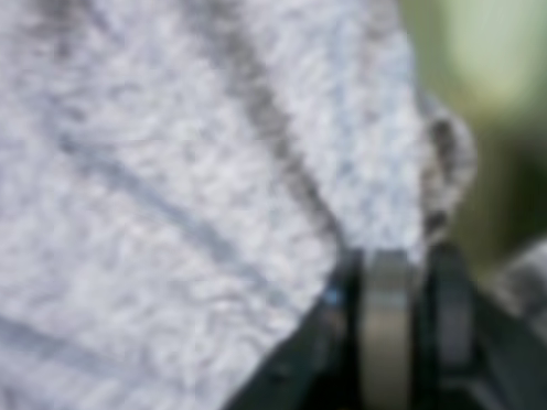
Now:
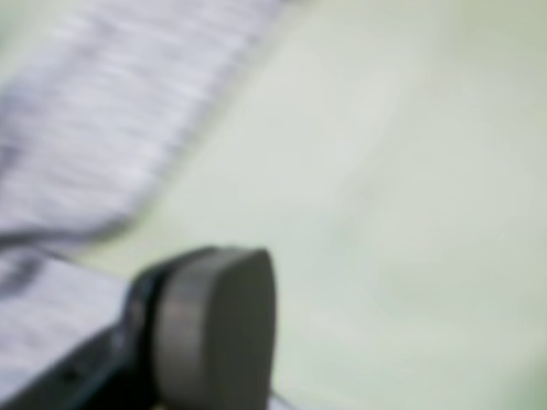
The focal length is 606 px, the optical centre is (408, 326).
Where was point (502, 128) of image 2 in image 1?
out of view
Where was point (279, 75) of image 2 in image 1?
out of view
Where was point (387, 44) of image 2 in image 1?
out of view
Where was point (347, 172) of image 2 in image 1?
out of view
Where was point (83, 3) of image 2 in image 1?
out of view
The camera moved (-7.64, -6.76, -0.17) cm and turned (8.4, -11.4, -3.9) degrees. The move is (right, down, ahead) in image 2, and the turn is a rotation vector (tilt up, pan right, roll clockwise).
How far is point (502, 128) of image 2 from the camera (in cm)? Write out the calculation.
Match in image 1: out of view, so can't triangulate
Depth by eye ≈ 21.5 cm
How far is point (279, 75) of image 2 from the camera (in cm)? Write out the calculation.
Match in image 1: out of view, so can't triangulate
Depth by eye ≈ 24.9 cm
